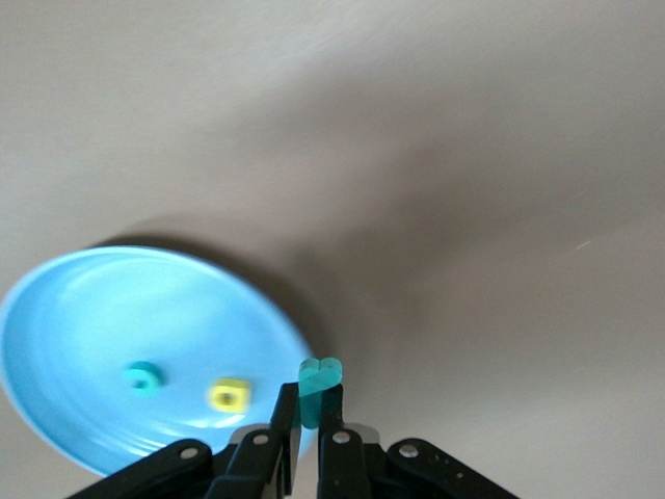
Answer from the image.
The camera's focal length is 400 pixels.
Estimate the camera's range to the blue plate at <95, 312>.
24.8 cm

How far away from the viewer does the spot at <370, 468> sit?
10.9 cm

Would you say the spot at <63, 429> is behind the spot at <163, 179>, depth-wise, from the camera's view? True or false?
True

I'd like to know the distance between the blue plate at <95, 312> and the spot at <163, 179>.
10.1 cm

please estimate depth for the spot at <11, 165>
21.7 cm

